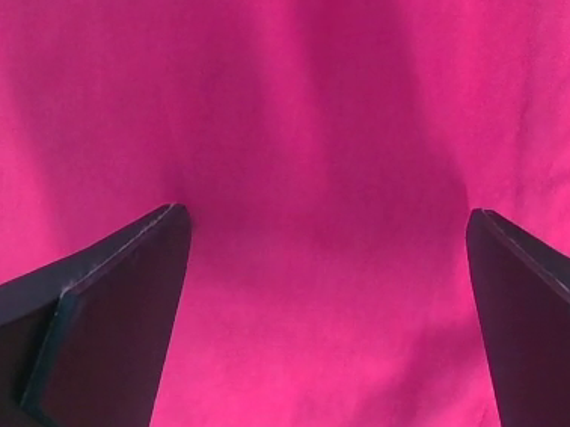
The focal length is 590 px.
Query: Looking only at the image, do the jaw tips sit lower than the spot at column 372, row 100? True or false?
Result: true
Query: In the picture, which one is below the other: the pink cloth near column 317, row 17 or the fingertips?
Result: the fingertips
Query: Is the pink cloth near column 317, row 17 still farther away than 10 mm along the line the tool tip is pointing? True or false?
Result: true
